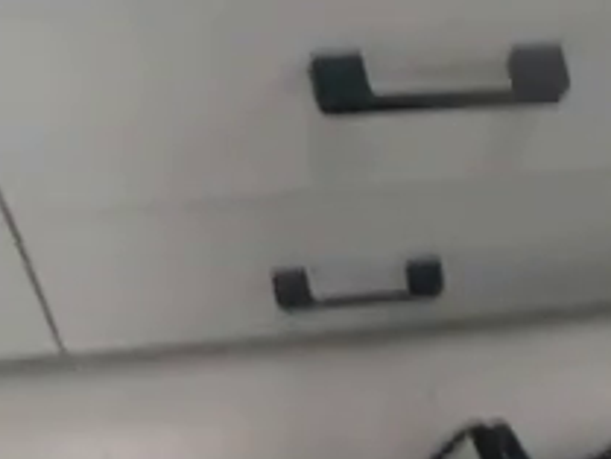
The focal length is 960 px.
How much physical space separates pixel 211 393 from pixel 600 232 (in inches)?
12.69

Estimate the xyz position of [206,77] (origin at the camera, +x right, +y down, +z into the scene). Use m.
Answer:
(-0.042, -0.064, 0.400)

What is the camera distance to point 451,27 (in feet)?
1.291

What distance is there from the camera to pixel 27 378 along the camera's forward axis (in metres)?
0.735

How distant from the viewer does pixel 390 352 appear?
30.72 inches

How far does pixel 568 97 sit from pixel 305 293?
0.230 m

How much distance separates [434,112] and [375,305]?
0.868 feet

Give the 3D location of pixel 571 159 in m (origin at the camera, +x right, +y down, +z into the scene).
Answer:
(0.142, -0.038, 0.515)

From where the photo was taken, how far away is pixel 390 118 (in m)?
0.451

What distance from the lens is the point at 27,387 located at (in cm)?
73.3

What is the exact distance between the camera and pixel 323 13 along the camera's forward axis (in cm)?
37.3

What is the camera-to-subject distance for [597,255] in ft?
2.125

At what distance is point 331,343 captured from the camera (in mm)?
772

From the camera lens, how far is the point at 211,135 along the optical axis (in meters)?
0.444

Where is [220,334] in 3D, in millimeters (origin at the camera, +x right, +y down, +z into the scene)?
(-61, 75, 691)
